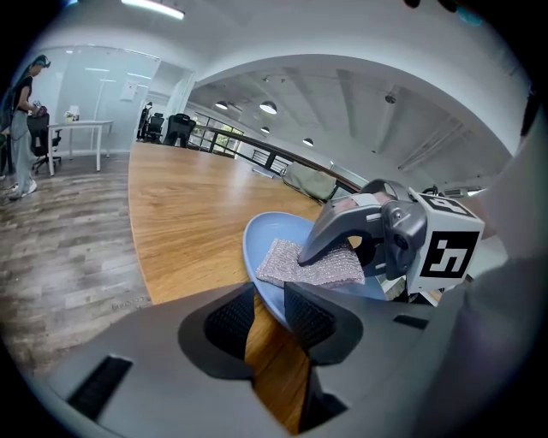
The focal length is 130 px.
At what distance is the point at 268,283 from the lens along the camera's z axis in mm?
145

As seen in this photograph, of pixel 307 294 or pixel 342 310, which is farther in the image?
pixel 307 294

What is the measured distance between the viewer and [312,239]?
0.145 metres

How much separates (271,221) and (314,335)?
210mm

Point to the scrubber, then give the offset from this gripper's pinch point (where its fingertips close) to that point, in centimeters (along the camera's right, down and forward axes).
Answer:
[312, 269], offset (4.1, 0.6, 3.7)

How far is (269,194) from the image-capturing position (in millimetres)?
469

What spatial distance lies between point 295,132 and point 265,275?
6683 millimetres

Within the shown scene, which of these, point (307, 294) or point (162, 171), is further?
point (162, 171)

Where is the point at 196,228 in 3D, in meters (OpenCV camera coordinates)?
(-0.111, 0.013, 0.175)

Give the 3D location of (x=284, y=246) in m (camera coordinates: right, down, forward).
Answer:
(0.020, 0.041, 0.194)

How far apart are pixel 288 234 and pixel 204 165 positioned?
442mm

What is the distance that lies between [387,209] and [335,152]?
626.3 centimetres

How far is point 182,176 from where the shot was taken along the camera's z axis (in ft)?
0.983

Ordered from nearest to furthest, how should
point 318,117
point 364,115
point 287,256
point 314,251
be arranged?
point 314,251 < point 287,256 < point 364,115 < point 318,117

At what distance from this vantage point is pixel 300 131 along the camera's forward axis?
16.870ft

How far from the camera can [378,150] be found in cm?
391.2

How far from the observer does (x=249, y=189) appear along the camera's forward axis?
427mm

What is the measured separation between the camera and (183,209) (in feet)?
0.647
